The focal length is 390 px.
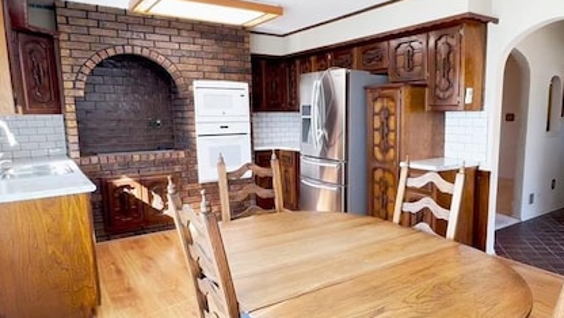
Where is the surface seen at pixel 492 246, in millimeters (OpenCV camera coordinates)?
(1949, 808, 3383)

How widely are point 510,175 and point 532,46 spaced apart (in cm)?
152

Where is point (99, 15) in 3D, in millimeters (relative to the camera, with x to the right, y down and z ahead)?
(-1760, -1405, 4221)

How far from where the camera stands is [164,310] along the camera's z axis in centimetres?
274

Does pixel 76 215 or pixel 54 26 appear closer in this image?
pixel 76 215

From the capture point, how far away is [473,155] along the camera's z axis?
11.1 ft

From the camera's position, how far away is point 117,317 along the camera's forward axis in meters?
2.70

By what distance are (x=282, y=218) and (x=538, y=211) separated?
3.99m

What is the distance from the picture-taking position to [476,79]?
3219 mm

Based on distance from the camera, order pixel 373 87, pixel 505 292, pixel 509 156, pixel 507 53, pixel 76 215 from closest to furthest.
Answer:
pixel 505 292 < pixel 76 215 < pixel 507 53 < pixel 373 87 < pixel 509 156

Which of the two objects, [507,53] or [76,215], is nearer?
[76,215]

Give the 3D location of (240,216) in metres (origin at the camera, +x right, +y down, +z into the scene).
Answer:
(-0.23, 0.35, 2.39)

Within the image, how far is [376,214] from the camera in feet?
12.7

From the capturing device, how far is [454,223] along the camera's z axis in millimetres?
1761

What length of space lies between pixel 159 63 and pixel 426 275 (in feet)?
12.9

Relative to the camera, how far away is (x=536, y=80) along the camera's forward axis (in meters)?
4.21

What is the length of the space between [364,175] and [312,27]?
6.70 ft

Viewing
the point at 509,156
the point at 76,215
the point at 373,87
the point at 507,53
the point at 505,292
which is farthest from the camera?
the point at 509,156

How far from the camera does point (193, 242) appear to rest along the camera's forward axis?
1.40 m

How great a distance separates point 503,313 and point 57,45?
172 inches

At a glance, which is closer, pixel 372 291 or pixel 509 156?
pixel 372 291

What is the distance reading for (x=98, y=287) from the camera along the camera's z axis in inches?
108

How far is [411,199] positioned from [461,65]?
3.99 ft
